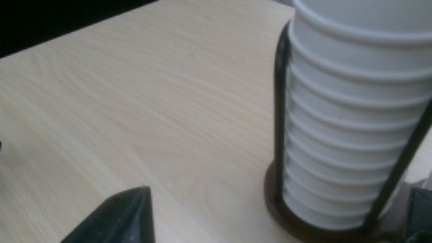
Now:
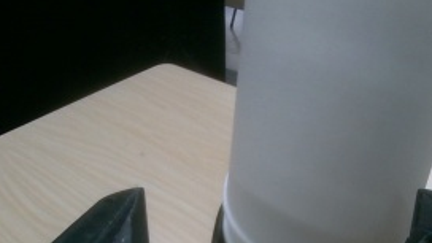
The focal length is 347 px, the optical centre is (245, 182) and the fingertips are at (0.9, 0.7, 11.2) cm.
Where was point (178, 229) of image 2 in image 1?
[227, 114]
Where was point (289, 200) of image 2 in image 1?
out of view
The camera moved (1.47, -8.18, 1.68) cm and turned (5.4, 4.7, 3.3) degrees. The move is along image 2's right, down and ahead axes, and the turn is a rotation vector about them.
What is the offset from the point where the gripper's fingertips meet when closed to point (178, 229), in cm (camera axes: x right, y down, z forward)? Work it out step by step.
Match in image 1: (227, 114)
Lens distortion: small
Corrected for the turn = (227, 114) rotated by (-5.4, -4.7, -3.3) degrees = (196, 149)
Shift in y = 149 − 229 = -80 px
Pixels from centre = 149 − 182 = -33 px
Depth = (focal length × move down − pixels from centre × move ahead) / shift = (347 × (-8.18) − (-33) × 1.68) / (-80) = (-2838.46 − (-55.44)) / (-80) = -2783.02 / (-80) = 34.8 cm
Right of the camera = (x − centre x) × depth / focal length = (178 − 245) × 34.8 / 347 = -6.7 cm
Down from the camera = (y − centre y) × depth / focal length = (229 − 182) × 34.8 / 347 = 4.7 cm
Offset = (right, down, depth) − fingertips = (-6.7, 4.7, 34.8) − (0.9, 0.7, 11.2) = (-7.6, 4.0, 23.6) cm
Between the fingers? no
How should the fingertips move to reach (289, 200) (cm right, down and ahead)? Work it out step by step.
Match in image 1: out of view, so can't triangulate
Depth ≈ 12.8 cm
Right of the camera = (x − centre x) × depth / focal length = (289 − 245) × 12.8 / 347 = 1.6 cm
Down from the camera = (y − centre y) × depth / focal length = (200 − 182) × 12.8 / 347 = 0.7 cm
Offset = (right, down, depth) − fingertips = (1.6, 0.7, 12.8) − (0.9, 0.7, 11.2) = (0.7, 0.0, 1.6) cm
Between the fingers? maybe
